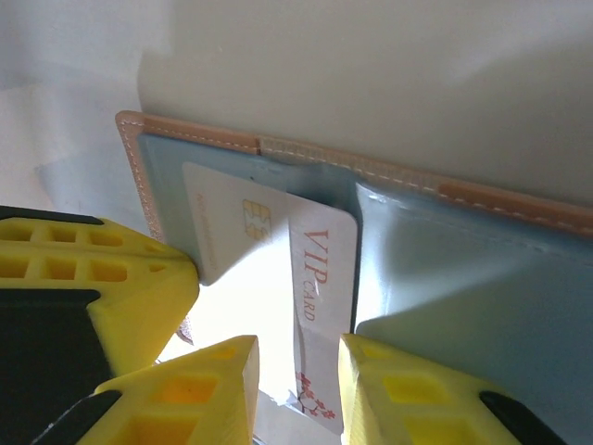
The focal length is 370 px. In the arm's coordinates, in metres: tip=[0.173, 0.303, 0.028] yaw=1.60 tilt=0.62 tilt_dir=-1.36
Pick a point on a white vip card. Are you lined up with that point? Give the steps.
White vip card: pixel (279, 251)
Going straight down, the gripper lands at: (319, 329)
Error right in the image ≈ -0.014 m
Error up in the image ≈ 0.020 m
Image right, in the arm's axes = (cos(yaw), sin(yaw)) = (cos(1.60), sin(1.60)) = (-0.029, 1.000)
Image up, in the arm's axes = (-sin(yaw), cos(yaw)) = (-1.000, -0.029)
Move = error right * image right + error up * image up = -0.014 * (-0.029, 1.000) + 0.020 * (-1.000, -0.029) = (-0.020, -0.015) m
Goal = tip + move = (0.173, 0.303) + (-0.020, -0.015) = (0.153, 0.288) m
Length of the move = sqrt((-0.020)^2 + (-0.015)^2) = 0.025 m
Lined up (within 0.02 m)? 0.025 >= 0.02, so no
